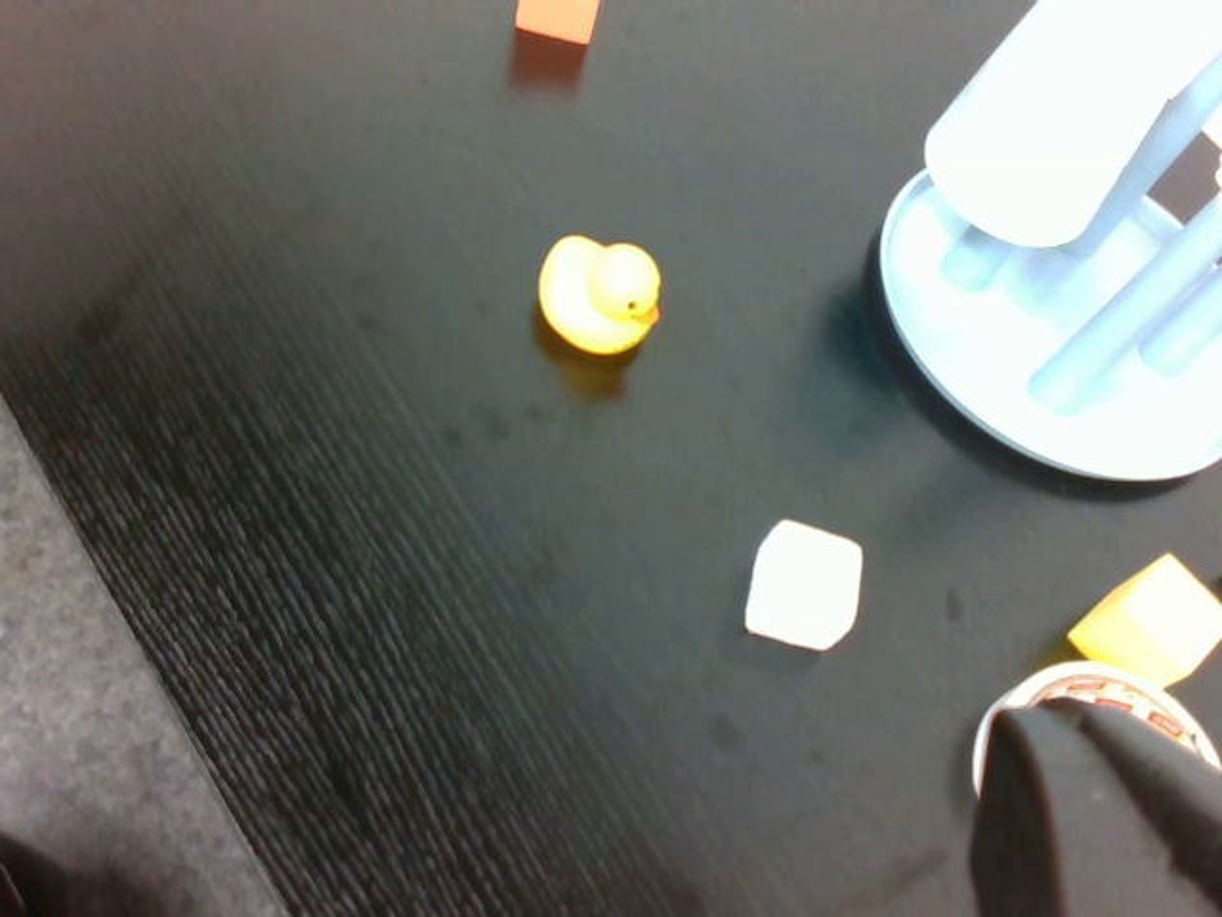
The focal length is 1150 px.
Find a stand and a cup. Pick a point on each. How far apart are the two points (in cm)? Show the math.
Stand: pixel (993, 383), depth ≈ 50.9 cm
Cup: pixel (1060, 134), depth ≈ 42.8 cm
Offset across the image ≈ 8.5 cm
Depth offset = 50.9 - 42.8 = 8.1 cm
Distance = √(offset across the image² + depth offset²) = √(8.5² + 8.1²) = 11.7 cm
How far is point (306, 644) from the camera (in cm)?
38.6
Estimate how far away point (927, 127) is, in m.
0.58
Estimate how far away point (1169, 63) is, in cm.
41.0
